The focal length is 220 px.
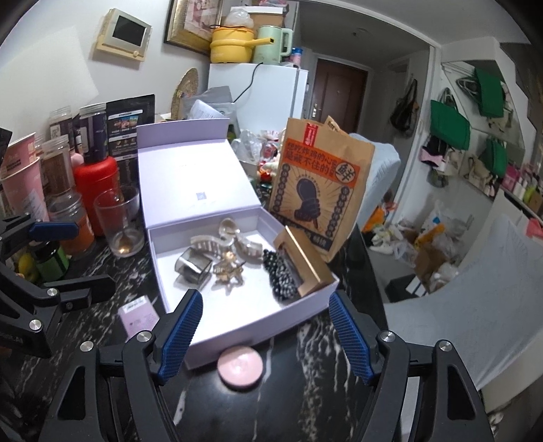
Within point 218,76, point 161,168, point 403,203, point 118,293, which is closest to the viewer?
point 118,293

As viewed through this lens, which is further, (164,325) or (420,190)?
(420,190)

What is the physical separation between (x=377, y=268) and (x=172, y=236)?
1.58 meters

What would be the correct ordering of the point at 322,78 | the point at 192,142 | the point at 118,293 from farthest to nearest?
the point at 322,78
the point at 192,142
the point at 118,293

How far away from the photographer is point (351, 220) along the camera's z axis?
0.37 meters

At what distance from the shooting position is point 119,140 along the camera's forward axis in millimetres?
381

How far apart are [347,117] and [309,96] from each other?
2.505ft

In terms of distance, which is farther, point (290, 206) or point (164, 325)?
point (290, 206)

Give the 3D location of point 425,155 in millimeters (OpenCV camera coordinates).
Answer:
(1304, -569, 1432)

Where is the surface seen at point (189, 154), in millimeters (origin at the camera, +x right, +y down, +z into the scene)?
(-180, -149, 439)

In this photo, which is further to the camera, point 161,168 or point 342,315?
point 161,168

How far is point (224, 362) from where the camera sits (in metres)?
0.20

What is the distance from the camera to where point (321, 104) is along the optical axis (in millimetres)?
3343

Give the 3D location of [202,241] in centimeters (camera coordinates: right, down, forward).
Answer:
(-11.7, 3.4, 35.5)

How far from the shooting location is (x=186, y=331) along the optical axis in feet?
0.28

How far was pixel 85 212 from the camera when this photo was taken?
29.6cm

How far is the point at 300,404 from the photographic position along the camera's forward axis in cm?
17.7

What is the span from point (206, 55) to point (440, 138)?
6.002 feet

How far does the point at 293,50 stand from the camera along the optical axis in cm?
94.3

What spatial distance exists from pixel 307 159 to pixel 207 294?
0.875 feet

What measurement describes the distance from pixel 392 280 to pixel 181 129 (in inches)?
56.70

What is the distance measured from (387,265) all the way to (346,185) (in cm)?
155.0

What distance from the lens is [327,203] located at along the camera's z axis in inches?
14.15
